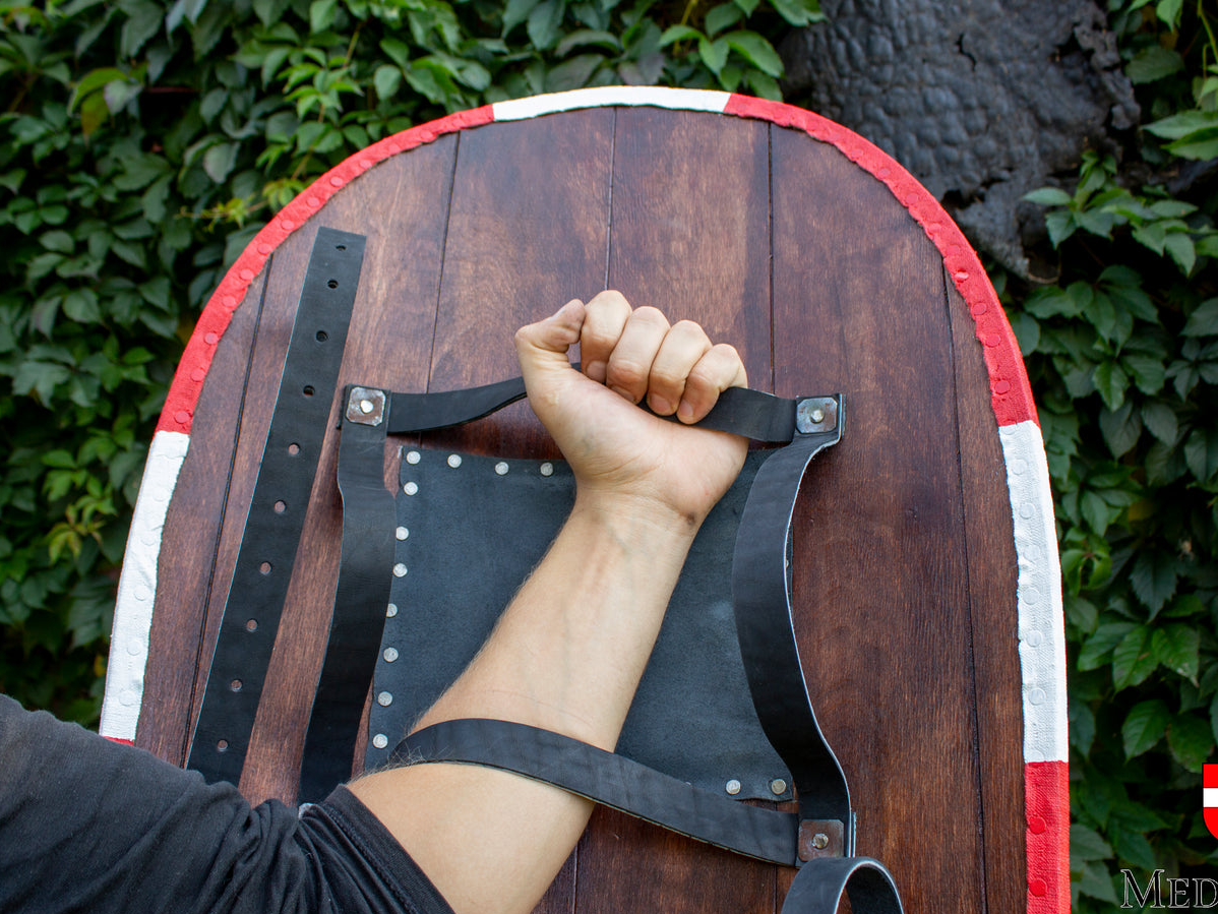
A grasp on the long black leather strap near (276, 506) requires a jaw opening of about 3.1 cm.
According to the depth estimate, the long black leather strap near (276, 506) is 64.4 cm from the camera.
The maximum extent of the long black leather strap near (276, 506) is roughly 32.8 cm.
